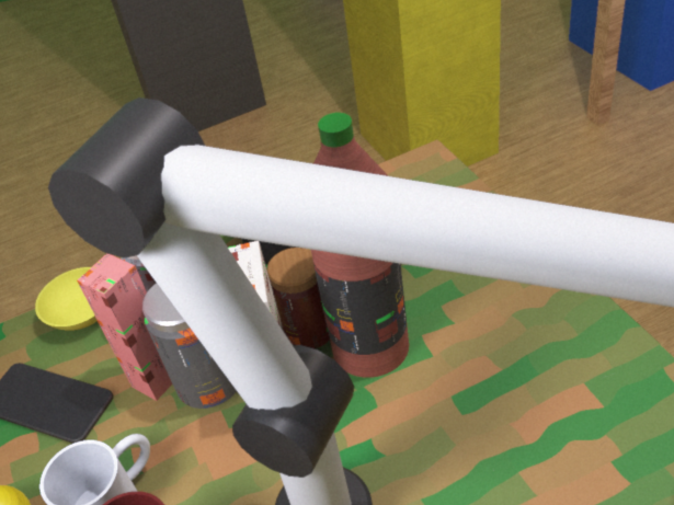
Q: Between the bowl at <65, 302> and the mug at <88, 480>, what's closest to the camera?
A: mug
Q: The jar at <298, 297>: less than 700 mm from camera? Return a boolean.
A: False
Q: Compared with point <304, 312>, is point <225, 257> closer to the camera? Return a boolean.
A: True
